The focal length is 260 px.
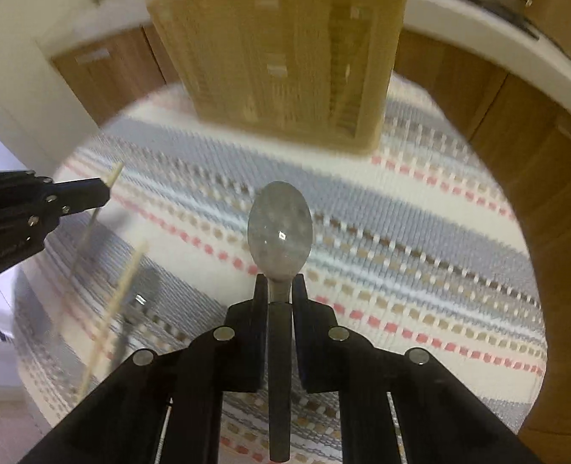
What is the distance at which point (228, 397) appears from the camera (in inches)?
5.75

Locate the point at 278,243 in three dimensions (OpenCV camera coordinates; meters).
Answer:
(-0.003, 0.006, 0.134)

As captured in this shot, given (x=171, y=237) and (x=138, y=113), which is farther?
(x=138, y=113)

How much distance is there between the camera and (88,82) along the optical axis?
43.4cm

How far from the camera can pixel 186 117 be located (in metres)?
0.247

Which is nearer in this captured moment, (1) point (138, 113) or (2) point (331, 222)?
(2) point (331, 222)

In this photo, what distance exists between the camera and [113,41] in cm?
32.0

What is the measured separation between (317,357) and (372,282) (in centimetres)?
10.5

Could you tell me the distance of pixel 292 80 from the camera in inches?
6.15

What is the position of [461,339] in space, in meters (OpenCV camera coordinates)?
(0.125, 0.078, 0.143)

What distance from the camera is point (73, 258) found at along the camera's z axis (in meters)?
0.196

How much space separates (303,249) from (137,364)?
0.094 metres

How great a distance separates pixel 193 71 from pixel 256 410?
0.854 ft

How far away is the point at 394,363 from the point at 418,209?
0.477 ft

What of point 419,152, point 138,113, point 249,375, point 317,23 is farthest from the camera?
point 138,113

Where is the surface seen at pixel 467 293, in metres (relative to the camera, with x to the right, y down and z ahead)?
(0.133, 0.047, 0.154)

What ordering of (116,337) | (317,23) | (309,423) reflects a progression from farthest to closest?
(116,337), (309,423), (317,23)

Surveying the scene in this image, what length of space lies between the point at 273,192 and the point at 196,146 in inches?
5.04

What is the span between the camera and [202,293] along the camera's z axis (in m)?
0.175

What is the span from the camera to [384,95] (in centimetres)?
14.6

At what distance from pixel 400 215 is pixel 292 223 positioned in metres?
0.094

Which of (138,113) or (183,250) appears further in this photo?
(138,113)

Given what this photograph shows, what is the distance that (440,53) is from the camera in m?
0.235
